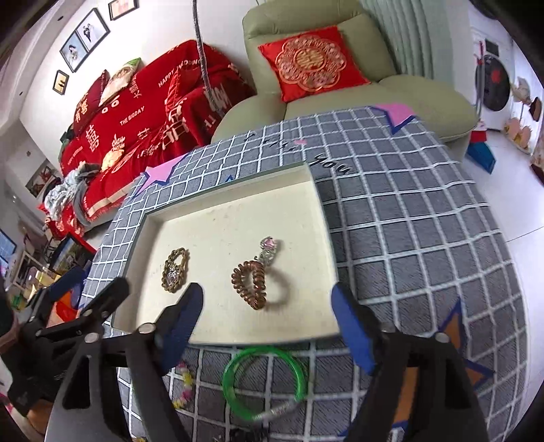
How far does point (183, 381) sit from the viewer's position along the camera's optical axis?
174 mm

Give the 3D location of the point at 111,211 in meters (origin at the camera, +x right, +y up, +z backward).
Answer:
(-1.185, 0.162, -1.275)

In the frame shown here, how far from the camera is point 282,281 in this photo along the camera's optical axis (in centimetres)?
20.8

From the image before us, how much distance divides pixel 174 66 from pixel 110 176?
88.4 cm

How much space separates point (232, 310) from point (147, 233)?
0.721 feet

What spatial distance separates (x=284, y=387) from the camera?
0.481 feet

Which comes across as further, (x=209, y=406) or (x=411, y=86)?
(x=411, y=86)

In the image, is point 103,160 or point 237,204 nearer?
point 237,204

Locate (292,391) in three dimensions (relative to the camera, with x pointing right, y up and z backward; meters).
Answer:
(0.023, -0.138, -0.143)

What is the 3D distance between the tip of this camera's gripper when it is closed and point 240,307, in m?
0.091

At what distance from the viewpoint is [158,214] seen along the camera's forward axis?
32.8 centimetres

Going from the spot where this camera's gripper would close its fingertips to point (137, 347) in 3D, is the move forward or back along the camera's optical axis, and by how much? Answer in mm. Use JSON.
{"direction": "back", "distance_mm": 68}

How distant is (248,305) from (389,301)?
13.8 centimetres

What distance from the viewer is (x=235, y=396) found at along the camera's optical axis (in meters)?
0.151

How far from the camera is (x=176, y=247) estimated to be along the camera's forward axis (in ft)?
0.958

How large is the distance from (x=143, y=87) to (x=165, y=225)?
4.938 feet

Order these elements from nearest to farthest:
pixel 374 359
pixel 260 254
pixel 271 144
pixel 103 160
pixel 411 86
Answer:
pixel 374 359 → pixel 260 254 → pixel 271 144 → pixel 411 86 → pixel 103 160

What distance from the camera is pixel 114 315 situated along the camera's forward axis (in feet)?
0.719

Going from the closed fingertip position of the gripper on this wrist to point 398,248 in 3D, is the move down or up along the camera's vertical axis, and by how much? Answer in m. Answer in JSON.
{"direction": "up", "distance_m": 0.020}

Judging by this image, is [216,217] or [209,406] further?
[216,217]

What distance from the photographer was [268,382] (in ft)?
0.503

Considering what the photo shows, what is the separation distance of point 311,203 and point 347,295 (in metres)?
0.169

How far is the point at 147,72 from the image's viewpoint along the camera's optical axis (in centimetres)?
100.5

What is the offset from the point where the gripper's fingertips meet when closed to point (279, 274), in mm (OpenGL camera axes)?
(13, -7, -85)

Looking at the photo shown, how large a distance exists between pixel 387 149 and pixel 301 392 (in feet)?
1.096

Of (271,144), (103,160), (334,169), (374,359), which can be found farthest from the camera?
(103,160)

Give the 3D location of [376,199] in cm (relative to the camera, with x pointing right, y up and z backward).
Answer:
(13.4, 4.0, -22.6)
